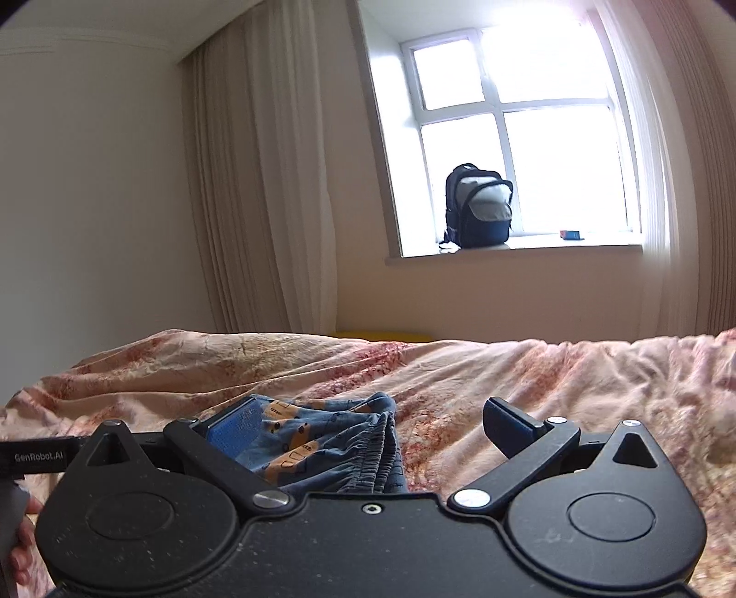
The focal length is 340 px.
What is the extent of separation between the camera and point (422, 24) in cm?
175.0

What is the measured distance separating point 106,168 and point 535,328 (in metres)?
2.494

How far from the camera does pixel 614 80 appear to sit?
132.4cm

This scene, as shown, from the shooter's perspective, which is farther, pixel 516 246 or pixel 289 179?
pixel 289 179

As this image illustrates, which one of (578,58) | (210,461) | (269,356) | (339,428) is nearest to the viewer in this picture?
(210,461)

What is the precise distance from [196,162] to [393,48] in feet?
5.139

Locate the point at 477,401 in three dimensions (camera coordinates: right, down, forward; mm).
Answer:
(123, 99, 383)

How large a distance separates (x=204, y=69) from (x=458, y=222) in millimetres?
2026

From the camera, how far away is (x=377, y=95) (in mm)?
1529

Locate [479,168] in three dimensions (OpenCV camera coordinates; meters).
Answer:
(0.556, -0.776, 1.619)

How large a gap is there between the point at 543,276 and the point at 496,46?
1.735 meters

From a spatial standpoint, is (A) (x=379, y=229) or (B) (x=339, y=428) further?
(A) (x=379, y=229)

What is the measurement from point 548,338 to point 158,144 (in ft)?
8.468

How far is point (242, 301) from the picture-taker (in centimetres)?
207.2

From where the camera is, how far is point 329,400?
1.367 ft

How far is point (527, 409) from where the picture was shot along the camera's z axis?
1.170 ft

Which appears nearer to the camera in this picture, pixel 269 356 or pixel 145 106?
pixel 269 356

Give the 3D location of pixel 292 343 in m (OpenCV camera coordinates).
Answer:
(-0.140, 0.046, 0.592)

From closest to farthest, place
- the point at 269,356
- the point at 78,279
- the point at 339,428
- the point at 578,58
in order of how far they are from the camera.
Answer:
the point at 339,428
the point at 269,356
the point at 78,279
the point at 578,58

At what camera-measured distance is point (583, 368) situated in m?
0.378

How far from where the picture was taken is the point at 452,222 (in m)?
1.715

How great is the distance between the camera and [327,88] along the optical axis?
1570mm

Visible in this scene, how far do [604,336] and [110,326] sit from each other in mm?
2549
